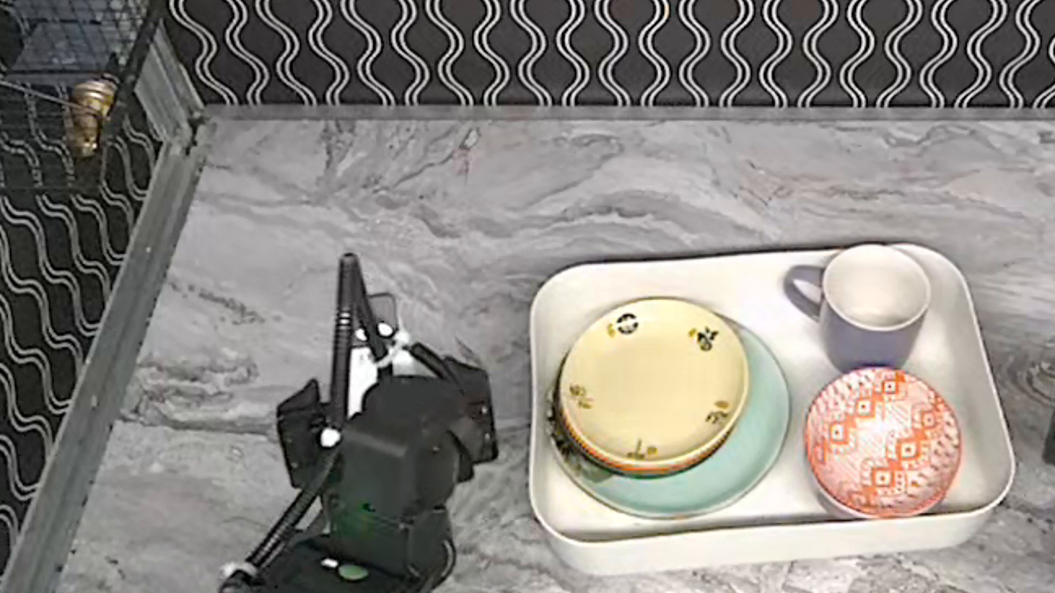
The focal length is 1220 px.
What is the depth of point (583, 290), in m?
1.014
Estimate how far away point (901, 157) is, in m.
1.195
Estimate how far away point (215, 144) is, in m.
1.211
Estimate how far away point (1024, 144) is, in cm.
120.8
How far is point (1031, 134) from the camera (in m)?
1.219
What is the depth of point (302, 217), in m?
1.147
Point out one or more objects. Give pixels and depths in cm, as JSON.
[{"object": "red white patterned bowl", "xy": [881, 440], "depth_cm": 94.8}, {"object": "purple mug white inside", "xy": [871, 302], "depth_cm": 105.1}]
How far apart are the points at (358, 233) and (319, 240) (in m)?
0.036
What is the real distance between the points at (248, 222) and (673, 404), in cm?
46.2
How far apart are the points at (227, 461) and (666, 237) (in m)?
0.425
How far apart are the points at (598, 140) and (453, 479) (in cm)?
55.7
